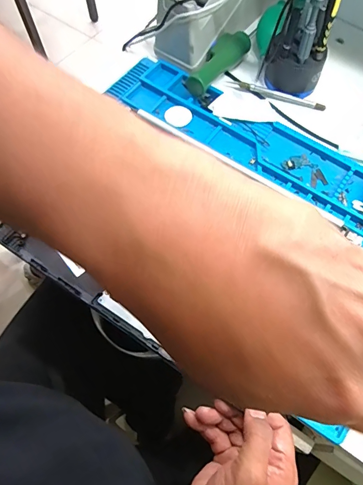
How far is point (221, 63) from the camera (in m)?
0.508
